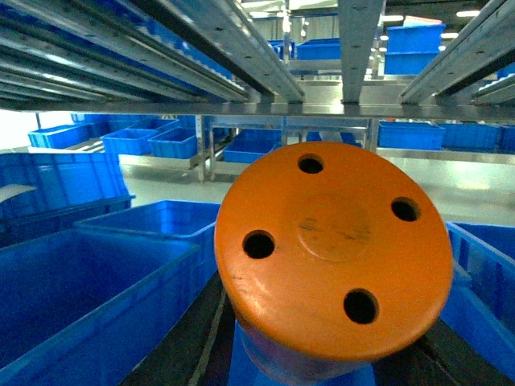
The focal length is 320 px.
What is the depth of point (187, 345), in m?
0.066
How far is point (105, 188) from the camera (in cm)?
105.4
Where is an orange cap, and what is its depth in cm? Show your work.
Pixel: (334, 257)
Endpoints: (296, 144), (370, 362)
Apparent size = √((370 − 296)² + (362 − 144)²) = 230 px
Actual size ≈ 4.6 cm
Depth = focal length × actual size ÷ apparent size = 320 × 4.6 ÷ 230 = 6.4 cm
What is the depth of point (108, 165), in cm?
109.3
